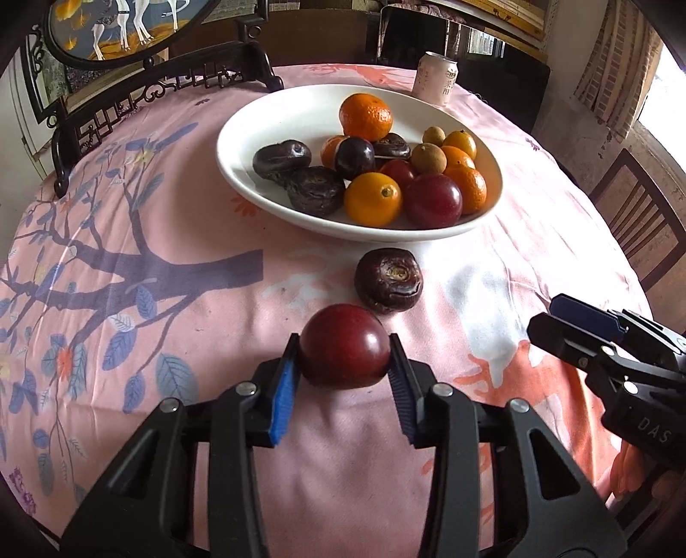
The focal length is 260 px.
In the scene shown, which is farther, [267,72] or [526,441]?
[267,72]

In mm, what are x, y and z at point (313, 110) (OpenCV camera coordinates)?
(-34, -185, 260)

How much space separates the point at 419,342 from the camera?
0.142 meters

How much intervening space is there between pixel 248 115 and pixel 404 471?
30.5 cm

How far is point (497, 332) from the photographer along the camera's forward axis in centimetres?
14.9

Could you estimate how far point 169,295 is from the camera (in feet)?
0.462

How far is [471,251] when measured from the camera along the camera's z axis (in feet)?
0.603

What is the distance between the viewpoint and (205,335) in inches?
5.20

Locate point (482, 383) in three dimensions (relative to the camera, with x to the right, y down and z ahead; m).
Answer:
(0.082, 0.066, 0.131)

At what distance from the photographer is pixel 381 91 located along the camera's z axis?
0.275 meters

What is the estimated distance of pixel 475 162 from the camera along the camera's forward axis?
223mm

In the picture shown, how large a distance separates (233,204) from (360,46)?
1.057 meters

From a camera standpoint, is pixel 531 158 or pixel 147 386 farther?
pixel 531 158

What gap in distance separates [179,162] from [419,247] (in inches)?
9.20

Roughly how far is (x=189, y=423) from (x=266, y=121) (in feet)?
0.863

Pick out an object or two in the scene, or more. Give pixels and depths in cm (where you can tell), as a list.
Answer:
- window [663,86]
- bowl [266,107]: 23.1 cm
- cloth [180,275]: 14.9 cm

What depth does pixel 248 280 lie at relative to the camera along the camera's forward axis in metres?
0.152
